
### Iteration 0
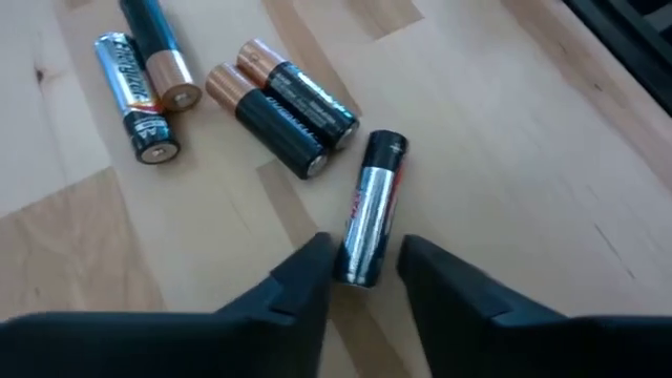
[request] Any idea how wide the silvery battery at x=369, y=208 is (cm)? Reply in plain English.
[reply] My estimate is 1.1cm.

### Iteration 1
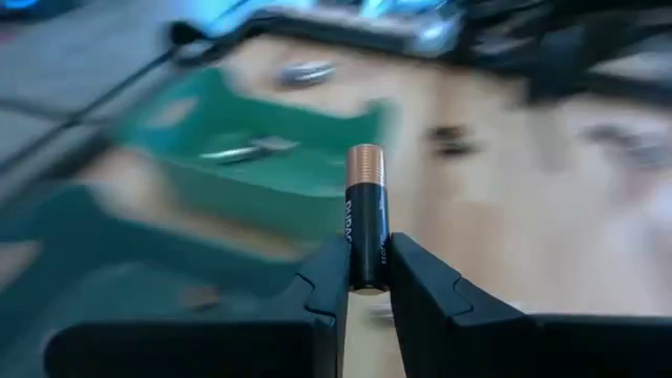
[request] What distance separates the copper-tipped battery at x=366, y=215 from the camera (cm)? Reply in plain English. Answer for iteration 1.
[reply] Approximately 10.0cm.
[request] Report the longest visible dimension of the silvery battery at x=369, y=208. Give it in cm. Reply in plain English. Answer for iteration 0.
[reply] That's around 4.4cm.
